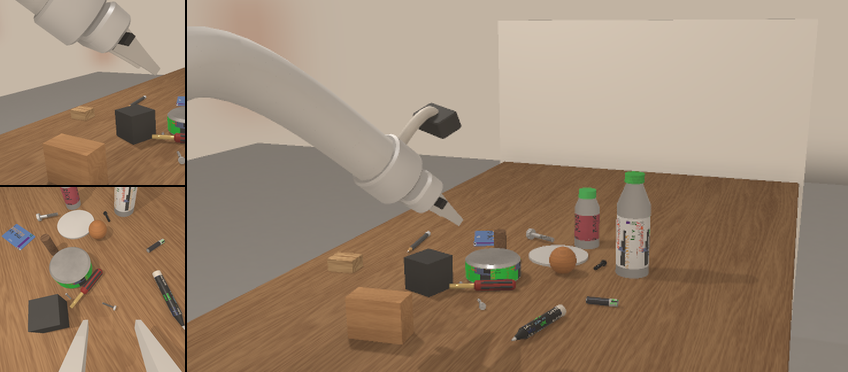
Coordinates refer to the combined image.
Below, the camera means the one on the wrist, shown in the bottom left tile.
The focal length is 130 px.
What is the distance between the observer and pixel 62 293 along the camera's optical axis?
0.279 m

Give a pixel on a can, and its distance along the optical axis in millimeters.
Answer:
(71,267), 261 millimeters

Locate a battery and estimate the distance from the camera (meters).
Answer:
(155, 245), 0.284 meters

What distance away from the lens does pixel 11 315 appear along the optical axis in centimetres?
27.5

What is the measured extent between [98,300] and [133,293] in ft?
0.225

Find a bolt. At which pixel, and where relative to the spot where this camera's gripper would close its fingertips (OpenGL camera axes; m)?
[110, 306], offset (0.018, -0.013, -0.138)

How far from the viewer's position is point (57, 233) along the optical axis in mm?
350

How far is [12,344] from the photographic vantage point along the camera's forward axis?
0.251 metres

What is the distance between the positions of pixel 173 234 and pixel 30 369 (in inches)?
15.62

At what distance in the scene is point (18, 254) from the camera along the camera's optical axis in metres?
0.338

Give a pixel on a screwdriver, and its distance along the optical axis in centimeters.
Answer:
[87,285], 26.2 centimeters

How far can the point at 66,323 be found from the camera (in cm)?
23.6

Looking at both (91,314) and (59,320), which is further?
(91,314)

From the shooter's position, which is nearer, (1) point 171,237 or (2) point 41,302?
(2) point 41,302

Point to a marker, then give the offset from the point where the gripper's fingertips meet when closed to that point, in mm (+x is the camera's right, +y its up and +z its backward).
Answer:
(169,297), offset (120, 4, -121)

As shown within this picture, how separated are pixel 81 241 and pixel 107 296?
0.155 m

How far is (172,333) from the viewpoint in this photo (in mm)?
222

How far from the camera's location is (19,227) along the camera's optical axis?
1.236 ft

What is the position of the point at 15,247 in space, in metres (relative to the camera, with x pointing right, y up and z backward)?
(-0.198, 0.083, -0.350)

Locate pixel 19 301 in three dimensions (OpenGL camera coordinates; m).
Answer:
(-0.152, -0.046, -0.285)

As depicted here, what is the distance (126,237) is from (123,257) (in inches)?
2.24

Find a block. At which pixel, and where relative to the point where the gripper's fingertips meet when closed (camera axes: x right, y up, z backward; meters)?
[47,314], offset (-0.086, -0.018, -0.102)
